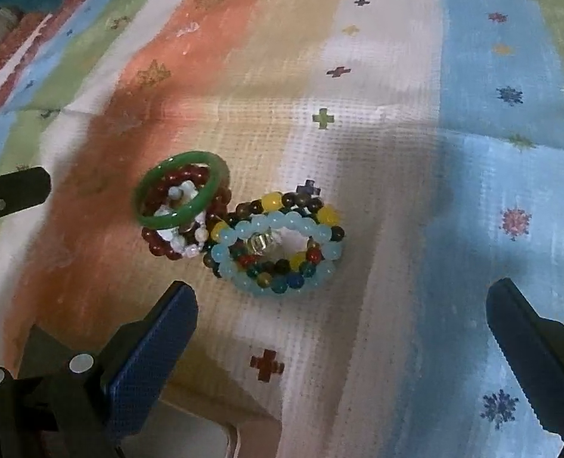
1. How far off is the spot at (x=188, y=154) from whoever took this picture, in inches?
10.7 in
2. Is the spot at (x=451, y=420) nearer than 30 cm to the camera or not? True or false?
true
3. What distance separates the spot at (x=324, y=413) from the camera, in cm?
18.3 cm
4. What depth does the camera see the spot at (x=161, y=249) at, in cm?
24.6 cm
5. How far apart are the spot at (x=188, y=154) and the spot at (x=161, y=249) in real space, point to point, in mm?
77 mm
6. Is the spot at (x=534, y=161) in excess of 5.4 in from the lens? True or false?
true
